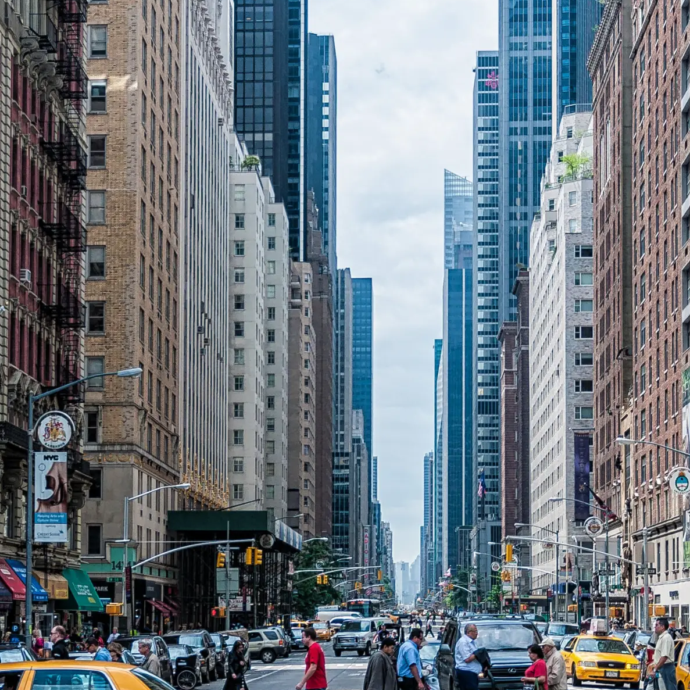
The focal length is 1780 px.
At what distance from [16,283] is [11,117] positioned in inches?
247

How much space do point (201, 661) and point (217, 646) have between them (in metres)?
5.78

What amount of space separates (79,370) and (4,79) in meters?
18.0

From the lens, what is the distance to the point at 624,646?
5354cm

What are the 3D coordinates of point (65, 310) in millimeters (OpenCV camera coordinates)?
(-11767, -1447, 74920)

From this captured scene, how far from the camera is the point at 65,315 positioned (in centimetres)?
7511

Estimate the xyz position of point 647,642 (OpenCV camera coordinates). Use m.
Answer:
(8.89, 8.76, 52.54)

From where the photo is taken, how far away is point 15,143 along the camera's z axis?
67631mm

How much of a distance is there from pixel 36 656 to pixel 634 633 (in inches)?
1221

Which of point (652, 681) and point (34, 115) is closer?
point (652, 681)

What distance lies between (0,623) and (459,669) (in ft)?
119

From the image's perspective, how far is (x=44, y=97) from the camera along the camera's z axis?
73.6 m

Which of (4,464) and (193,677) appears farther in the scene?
(4,464)

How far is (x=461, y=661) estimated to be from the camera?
3101 centimetres

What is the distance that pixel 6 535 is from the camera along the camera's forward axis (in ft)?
213

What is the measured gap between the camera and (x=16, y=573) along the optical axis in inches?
2559

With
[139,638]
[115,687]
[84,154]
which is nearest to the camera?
[115,687]

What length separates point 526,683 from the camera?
3163 centimetres

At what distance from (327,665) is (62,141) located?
2595cm

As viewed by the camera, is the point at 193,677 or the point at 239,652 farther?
the point at 193,677

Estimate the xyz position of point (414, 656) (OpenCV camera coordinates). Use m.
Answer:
(1.15, 5.12, 29.34)

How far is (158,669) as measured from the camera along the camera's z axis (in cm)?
4304

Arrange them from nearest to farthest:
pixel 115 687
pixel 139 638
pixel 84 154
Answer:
1. pixel 115 687
2. pixel 139 638
3. pixel 84 154
